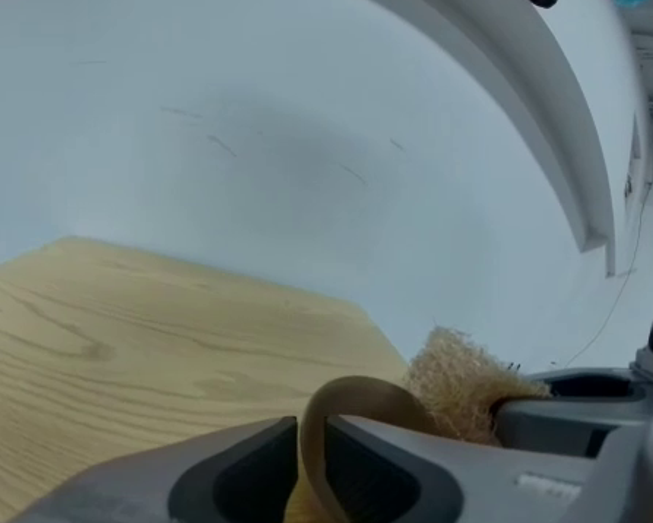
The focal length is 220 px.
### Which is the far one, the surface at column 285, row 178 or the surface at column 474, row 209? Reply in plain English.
Measured from the camera, the farther of the surface at column 285, row 178 and the surface at column 474, row 209 is the surface at column 474, row 209.

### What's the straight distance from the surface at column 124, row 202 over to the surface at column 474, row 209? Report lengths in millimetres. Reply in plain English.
The surface at column 124, row 202 and the surface at column 474, row 209 are 703 millimeters apart.

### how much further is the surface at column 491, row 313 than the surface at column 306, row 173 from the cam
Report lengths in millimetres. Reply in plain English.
Depth-wise, the surface at column 491, row 313 exceeds the surface at column 306, row 173 by 292 millimeters.

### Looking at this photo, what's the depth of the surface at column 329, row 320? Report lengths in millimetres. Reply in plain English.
From the viewpoint of this photo, the surface at column 329, row 320 is 342 millimeters away.

